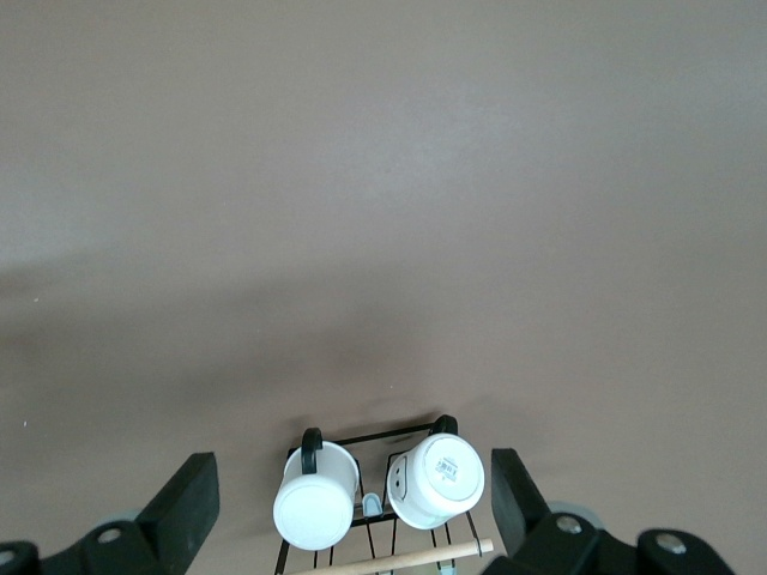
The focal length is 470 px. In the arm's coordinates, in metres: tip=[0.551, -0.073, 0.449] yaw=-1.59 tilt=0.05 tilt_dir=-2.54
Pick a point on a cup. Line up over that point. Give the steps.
Cup: at (313, 509)
Where the gripper would land: (364, 281)
Gap right in the picture ~ -0.058 m
Gap up in the picture ~ -0.219 m
Picture right, in the arm's axes = (cos(yaw), sin(yaw)) = (cos(-1.59), sin(-1.59)) = (-0.019, -1.000)
Picture up, in the arm's axes = (-sin(yaw), cos(yaw)) = (1.000, -0.019)
Move = gap right * picture right + gap up * picture up = -0.058 * (-0.019, -1.000) + (-0.219) * (1.000, -0.019) = (-0.218, 0.062) m
Target = tip + move = (0.551, -0.073) + (-0.218, 0.062) = (0.333, -0.011) m
Distance to move = sqrt((-0.218)**2 + 0.062**2) = 0.227 m
Lined up already (within 0.02 m)? 0.227 >= 0.02, so no
